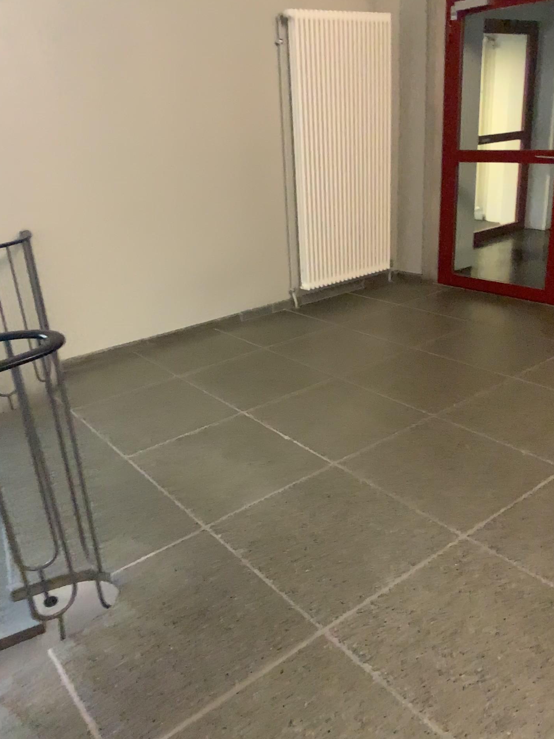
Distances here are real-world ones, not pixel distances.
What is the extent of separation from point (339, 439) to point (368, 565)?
35.6 inches

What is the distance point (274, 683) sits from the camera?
1.74 m

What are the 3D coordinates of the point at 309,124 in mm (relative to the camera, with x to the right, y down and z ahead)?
(248, -1845, 4681)

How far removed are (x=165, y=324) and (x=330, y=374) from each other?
4.65 ft

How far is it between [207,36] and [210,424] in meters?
2.65

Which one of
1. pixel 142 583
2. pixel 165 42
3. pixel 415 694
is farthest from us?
pixel 165 42

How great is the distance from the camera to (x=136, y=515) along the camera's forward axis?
2.51 meters

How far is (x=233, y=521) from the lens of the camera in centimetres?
244

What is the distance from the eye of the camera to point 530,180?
470 cm

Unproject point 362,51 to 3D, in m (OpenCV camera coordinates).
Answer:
(0.65, -2.42, 4.72)

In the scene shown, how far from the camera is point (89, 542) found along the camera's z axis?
228 cm

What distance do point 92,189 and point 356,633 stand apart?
3.14m

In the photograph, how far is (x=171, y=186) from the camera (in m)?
4.25

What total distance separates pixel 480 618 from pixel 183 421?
6.01ft

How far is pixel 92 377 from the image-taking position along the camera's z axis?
3.94 m

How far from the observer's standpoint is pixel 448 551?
7.17 feet

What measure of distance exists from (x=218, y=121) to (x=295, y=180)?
76 centimetres

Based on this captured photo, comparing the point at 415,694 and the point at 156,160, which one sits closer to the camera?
the point at 415,694

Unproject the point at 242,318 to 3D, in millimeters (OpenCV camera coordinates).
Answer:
(-270, -395, 4848)

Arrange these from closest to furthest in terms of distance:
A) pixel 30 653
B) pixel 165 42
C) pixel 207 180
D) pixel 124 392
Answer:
pixel 30 653 < pixel 124 392 < pixel 165 42 < pixel 207 180

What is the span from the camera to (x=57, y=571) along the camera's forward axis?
7.49ft

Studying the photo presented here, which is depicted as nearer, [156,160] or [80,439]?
[80,439]

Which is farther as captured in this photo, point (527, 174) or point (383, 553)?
point (527, 174)
